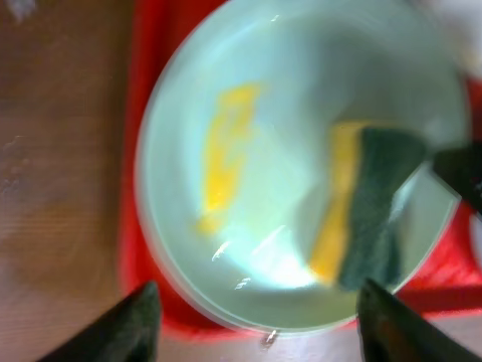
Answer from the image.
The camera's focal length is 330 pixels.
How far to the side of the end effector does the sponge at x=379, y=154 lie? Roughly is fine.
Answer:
Roughly 6 centimeters right.
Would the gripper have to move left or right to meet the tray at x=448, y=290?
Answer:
Right.
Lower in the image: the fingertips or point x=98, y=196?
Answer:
The fingertips are lower in the image.
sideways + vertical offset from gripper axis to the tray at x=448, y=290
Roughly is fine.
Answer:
Aligning the claw with the tray at x=448, y=290 in gripper coordinates takes 15 centimeters right and 11 centimeters down.
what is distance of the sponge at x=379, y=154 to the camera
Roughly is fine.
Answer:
The camera is 17 centimeters from the sponge at x=379, y=154.
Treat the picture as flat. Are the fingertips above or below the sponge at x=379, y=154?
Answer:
The fingertips appear below the sponge at x=379, y=154 in the picture.
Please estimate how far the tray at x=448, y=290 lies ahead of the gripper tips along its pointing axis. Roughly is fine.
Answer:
The tray at x=448, y=290 is 12 centimeters ahead.
